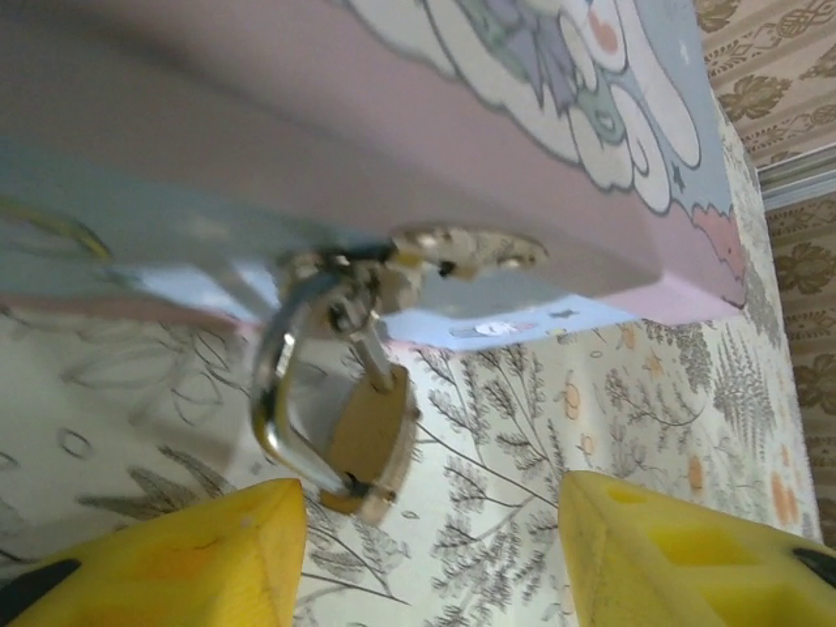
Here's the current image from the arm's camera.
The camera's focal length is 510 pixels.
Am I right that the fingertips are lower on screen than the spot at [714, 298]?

Yes.

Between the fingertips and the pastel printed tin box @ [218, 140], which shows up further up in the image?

The pastel printed tin box @ [218, 140].

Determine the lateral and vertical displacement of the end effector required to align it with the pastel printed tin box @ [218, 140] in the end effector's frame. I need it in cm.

1.7 centimeters to the left; 6.7 centimeters up.

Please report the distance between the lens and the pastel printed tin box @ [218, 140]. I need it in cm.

3.7 centimeters.

